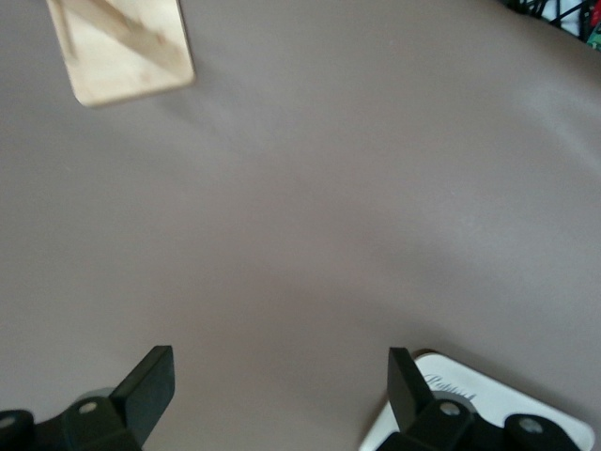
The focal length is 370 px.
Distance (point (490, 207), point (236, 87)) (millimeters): 383
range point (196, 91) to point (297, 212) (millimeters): 211
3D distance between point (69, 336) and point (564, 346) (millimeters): 741
